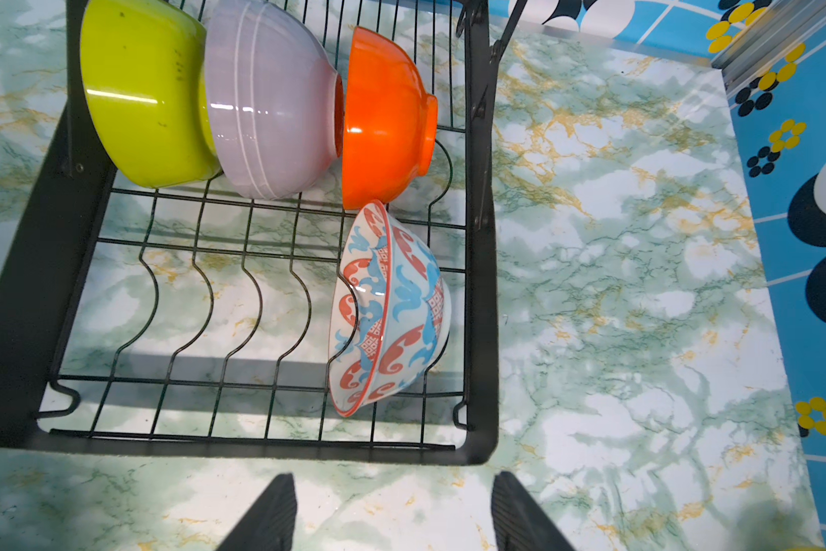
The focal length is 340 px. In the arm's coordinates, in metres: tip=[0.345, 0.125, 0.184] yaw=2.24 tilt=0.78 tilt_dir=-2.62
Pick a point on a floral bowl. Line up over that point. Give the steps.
Floral bowl: pixel (390, 316)
Where the gripper would land: (356, 448)
Gap right in the picture ≈ 0.008 m
Gap up in the picture ≈ 0.060 m
Picture right, in the arm's axes = (cos(yaw), sin(yaw)) = (cos(2.24), sin(2.24)) = (-0.620, 0.784)
Picture up, in the arm's axes = (-sin(yaw), cos(yaw)) = (-0.784, -0.620)
Move = gap right × picture right + gap up × picture up = 0.008 × (-0.620, 0.784) + 0.060 × (-0.784, -0.620) = (-0.052, -0.031) m
Target = tip + move = (0.345, 0.125) + (-0.052, -0.031) = (0.293, 0.094) m
Length of the move = √((-0.052)² + (-0.031)²) = 0.061 m
Lined up already (within 0.02 m)? 0.061 ≥ 0.02, so no
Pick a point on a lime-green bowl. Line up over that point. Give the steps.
Lime-green bowl: pixel (143, 43)
Where the gripper would land: (356, 448)
Gap right in the picture ≈ -0.130 m
Gap up in the picture ≈ 0.198 m
Picture right, in the arm's axes = (cos(yaw), sin(yaw)) = (cos(2.24), sin(2.24)) = (-0.620, 0.784)
Picture up, in the arm's axes = (-sin(yaw), cos(yaw)) = (-0.784, -0.620)
Move = gap right × picture right + gap up × picture up = -0.130 × (-0.620, 0.784) + 0.198 × (-0.784, -0.620) = (-0.075, -0.225) m
Target = tip + move = (0.345, 0.125) + (-0.075, -0.225) = (0.270, -0.100) m
Length of the move = √((-0.075)² + (-0.225)²) = 0.237 m
Lined up already (within 0.02 m)? 0.237 ≥ 0.02, so no
